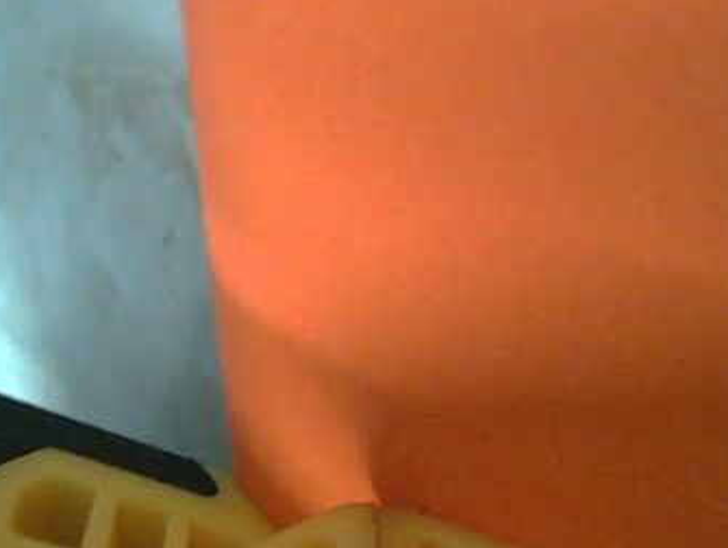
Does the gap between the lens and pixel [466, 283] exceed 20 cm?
no
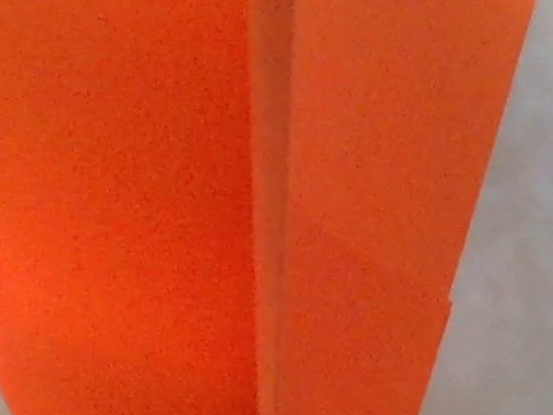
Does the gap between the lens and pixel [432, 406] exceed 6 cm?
yes
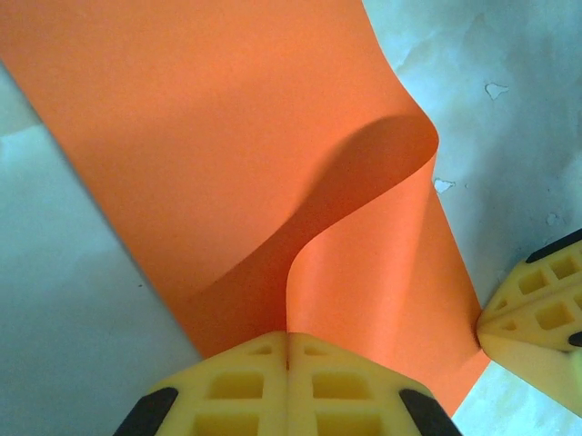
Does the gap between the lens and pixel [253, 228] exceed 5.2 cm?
yes
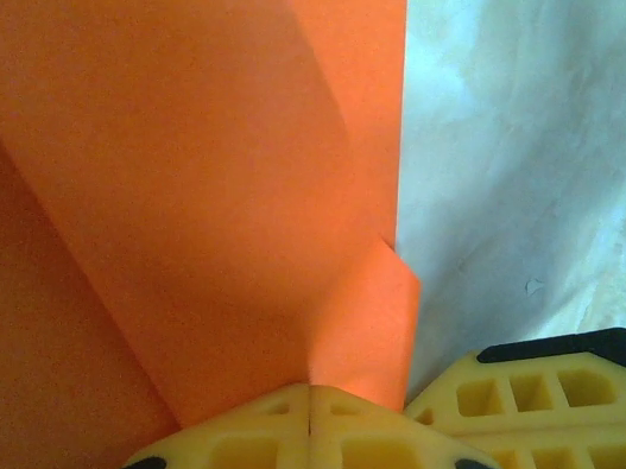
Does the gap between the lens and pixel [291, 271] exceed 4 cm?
yes
